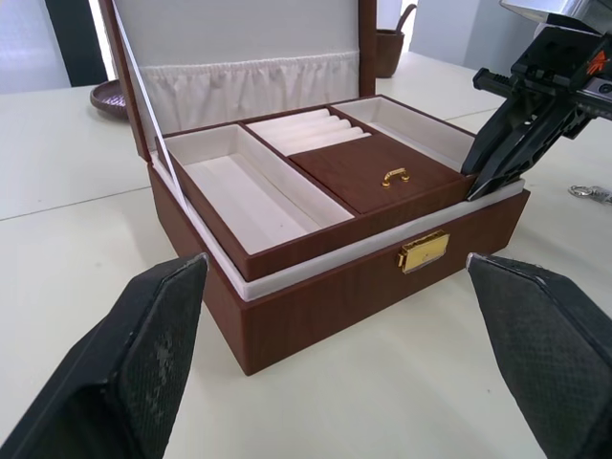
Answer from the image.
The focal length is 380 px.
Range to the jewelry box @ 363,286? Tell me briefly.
20.9 centimetres.

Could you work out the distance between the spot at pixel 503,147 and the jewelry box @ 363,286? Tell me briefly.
roughly 12.0 centimetres

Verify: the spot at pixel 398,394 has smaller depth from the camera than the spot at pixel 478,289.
no

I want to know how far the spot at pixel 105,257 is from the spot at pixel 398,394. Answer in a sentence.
The distance is about 21.2 centimetres.

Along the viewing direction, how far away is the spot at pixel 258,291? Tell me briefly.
Maybe 17.5 centimetres.

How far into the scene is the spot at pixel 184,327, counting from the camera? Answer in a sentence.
That's 8.3 centimetres.

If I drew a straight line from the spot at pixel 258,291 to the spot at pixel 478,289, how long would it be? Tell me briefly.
Just about 10.3 centimetres.

